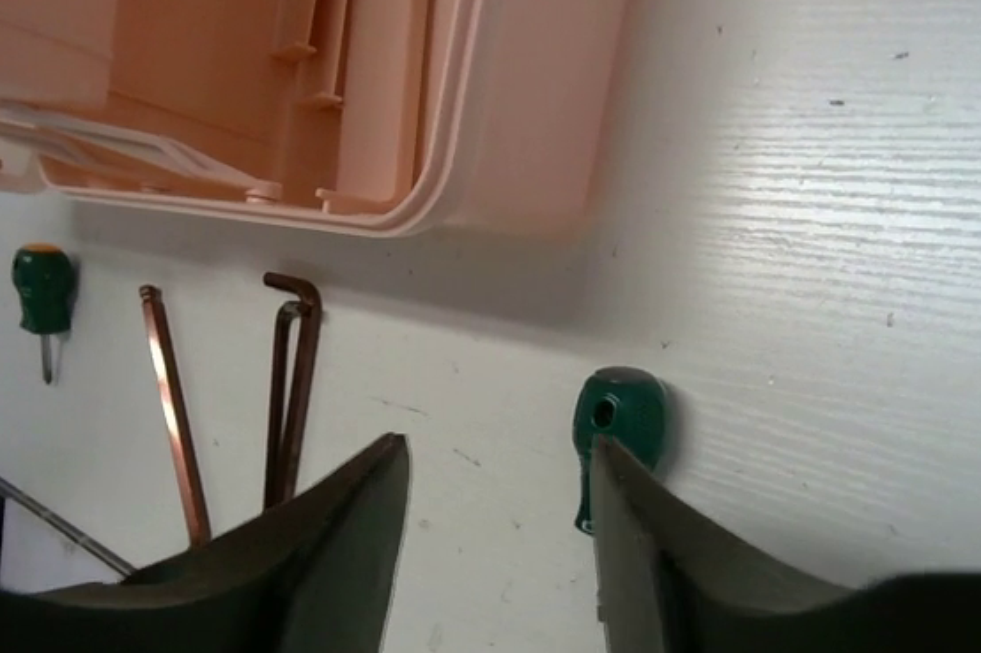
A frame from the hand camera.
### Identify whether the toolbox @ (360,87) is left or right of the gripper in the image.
left

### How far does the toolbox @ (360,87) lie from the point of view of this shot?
317 mm

